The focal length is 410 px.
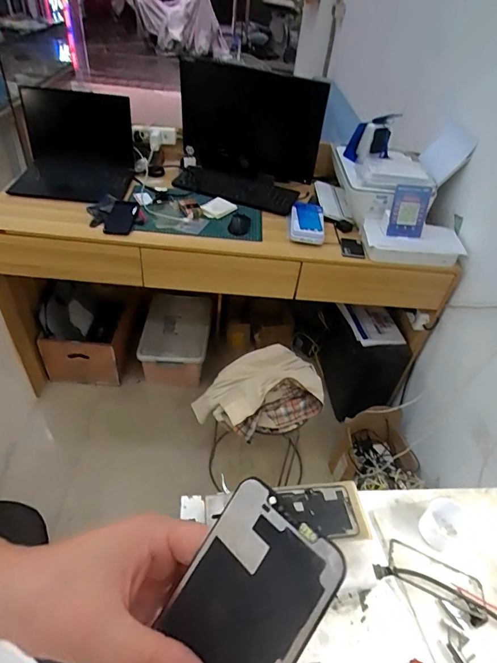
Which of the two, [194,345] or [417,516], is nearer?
[417,516]

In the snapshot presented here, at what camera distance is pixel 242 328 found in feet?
6.146

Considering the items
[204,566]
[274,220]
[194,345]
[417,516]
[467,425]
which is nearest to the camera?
[204,566]

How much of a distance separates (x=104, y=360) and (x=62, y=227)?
0.604m

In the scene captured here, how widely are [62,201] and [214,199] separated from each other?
0.480 metres

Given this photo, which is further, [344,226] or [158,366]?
[158,366]

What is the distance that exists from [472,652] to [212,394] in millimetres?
832

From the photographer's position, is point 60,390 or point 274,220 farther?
point 60,390

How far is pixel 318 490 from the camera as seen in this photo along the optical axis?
1.820ft

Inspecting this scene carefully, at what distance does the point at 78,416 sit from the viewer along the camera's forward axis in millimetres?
1699

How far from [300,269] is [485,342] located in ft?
1.717

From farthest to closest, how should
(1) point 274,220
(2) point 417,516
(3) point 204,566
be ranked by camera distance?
(1) point 274,220, (2) point 417,516, (3) point 204,566

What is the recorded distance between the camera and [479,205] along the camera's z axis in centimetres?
122.6

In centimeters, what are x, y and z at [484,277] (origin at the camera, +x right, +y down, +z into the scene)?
(72.4, -16.6, 124.7)

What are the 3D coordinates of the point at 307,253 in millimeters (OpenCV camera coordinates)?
(175, -232, 1211)

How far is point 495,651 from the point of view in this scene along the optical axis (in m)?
0.563

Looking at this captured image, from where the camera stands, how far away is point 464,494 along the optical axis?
721 millimetres

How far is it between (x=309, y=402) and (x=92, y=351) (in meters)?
0.907

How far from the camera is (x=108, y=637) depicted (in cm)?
18.7

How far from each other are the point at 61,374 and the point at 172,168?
93.7 cm

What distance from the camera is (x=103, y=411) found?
173.4 centimetres

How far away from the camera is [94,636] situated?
0.186 m

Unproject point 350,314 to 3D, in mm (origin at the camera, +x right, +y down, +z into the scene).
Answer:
(380, -65, 1519)
